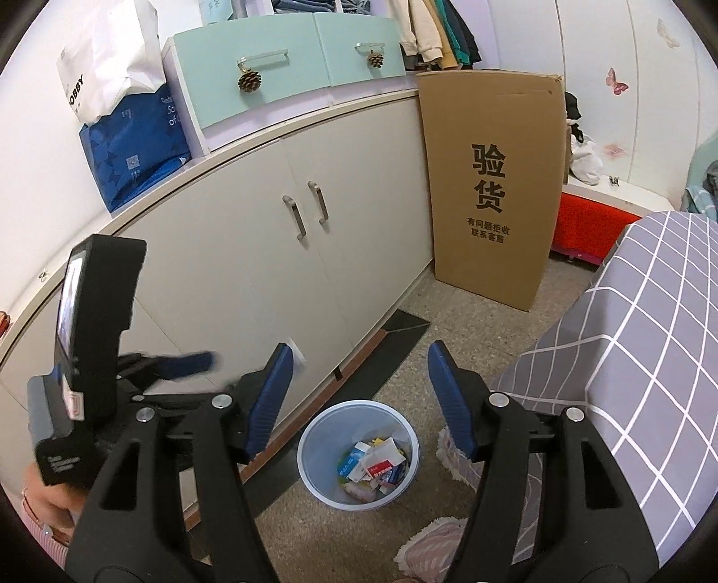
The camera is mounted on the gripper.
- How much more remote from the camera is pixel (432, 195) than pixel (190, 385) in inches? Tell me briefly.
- 18.0 inches farther.
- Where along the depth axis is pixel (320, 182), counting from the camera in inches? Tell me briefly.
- Somewhere near 22.8 inches.
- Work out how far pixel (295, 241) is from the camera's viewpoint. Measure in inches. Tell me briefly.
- 22.8 inches.
